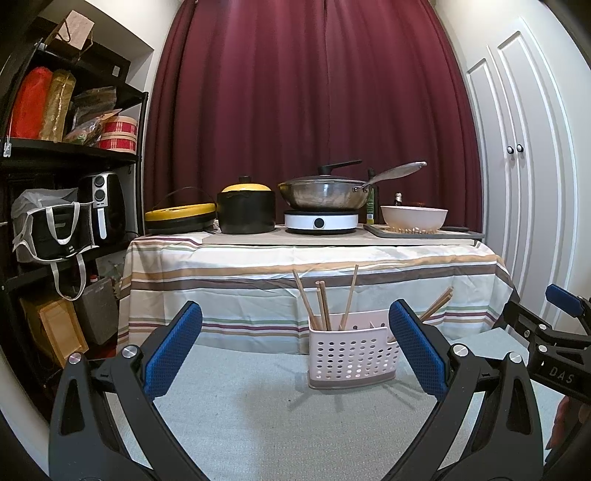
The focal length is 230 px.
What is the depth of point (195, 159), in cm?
107.3
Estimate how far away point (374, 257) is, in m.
0.577
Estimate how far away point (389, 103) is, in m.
0.957
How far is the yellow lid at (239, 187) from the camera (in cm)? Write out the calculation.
Real span: about 14.8 cm
Endpoints: (225, 188), (267, 186)
Span in the image = sqrt((267 - 225)^2 + (188 - 186)^2) = 42 px
Distance = focal length * real span / span in the image = 230 * 14.8 / 42 = 81.0 cm
